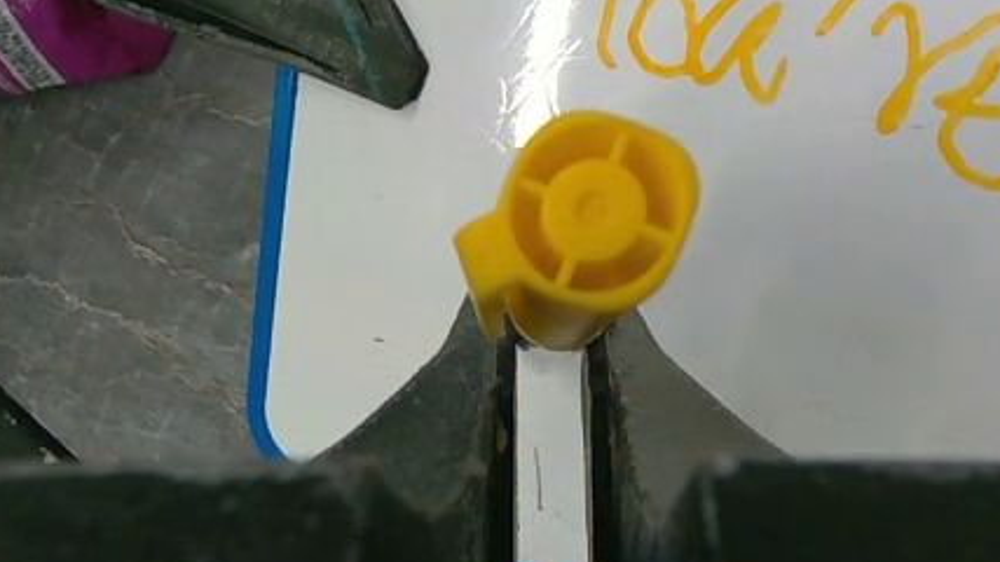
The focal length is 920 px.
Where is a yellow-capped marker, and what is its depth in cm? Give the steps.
Location: (584, 232)
Endpoints: (507, 180), (651, 292)
Size in pixels = √((651 - 507)² + (292 - 180)²) = 182 px
Actual size ≈ 1.4 cm
Distance = focal length × actual size / size in pixels = 920 × 1.4 / 182 = 7.1 cm
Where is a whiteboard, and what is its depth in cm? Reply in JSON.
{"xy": [989, 244], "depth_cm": 17.9}
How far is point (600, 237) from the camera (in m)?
0.069
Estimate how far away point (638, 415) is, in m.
0.091
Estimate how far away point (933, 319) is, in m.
0.186
